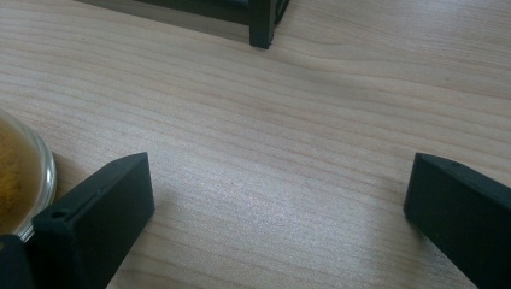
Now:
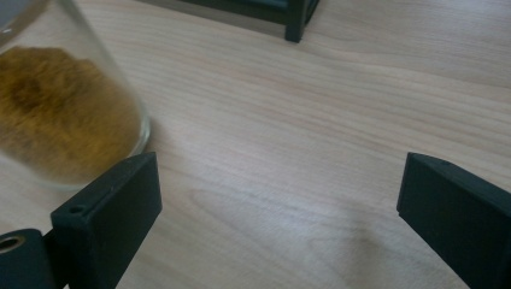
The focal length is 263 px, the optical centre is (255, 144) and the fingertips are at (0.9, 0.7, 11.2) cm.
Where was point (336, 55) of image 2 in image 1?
[316, 64]
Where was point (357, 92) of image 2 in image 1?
[346, 112]
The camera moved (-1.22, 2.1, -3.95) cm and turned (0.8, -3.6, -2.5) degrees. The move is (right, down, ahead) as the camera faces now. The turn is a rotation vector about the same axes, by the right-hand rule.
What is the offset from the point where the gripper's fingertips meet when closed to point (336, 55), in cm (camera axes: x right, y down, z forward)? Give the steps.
Same point in image 1: (316, 64)
Lens distortion: small
Without the rotation = (316, 64) rotated by (-0.8, 3.6, 2.5) degrees = (337, 70)
Parallax in y = 70 − 55 = 15 px
Pixels from centre = 70 − 144 = -74 px
Depth = (focal length × move down − pixels from centre × move ahead) ÷ parallax = (263 × 2.1 − (-74) × (-3.95)) ÷ 15 = (552.3 − 292.3) ÷ 15 = 260 ÷ 15 = 17.3 cm
Right of the camera = (x − centre x) × depth ÷ focal length = (336 − 255) × 17.3 ÷ 263 = 5.3 cm
Down from the camera = (y − centre y) × depth ÷ focal length = (55 − 144) × 17.3 ÷ 263 = -5.9 cm
Offset = (right, down, depth) − fingertips = (5.3, -5.9, 17.3) − (0.9, 0.7, 11.2) = (4.4, -6.6, 6.1) cm
If I closed now, would that point be between the fingertips? no
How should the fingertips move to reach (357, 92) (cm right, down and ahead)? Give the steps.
Same point in image 1: (346, 112)
Lens distortion: small
Without the rotation = (346, 112) rotated by (-0.8, 3.6, 2.5) degrees = (366, 119)
Parallax in y = 119 − 92 = 27 px
Pixels from centre = 119 − 144 = -25 px
Depth = (focal length × move down − pixels from centre × move ahead) ÷ parallax = (263 × 2.1 − (-25) × (-3.95)) ÷ 27 = (552.3 − 98.75) ÷ 27 = 453.55 ÷ 27 = 16.8 cm
Right of the camera = (x − centre x) × depth ÷ focal length = (357 − 255) × 16.8 ÷ 263 = 6.5 cm
Down from the camera = (y − centre y) × depth ÷ focal length = (92 − 144) × 16.8 ÷ 263 = -3.3 cm
Offset = (right, down, depth) − fingertips = (6.5, -3.3, 16.8) − (0.9, 0.7, 11.2) = (5.6, -4.0, 5.6) cm
If I closed now, would that point be between the fingertips? no
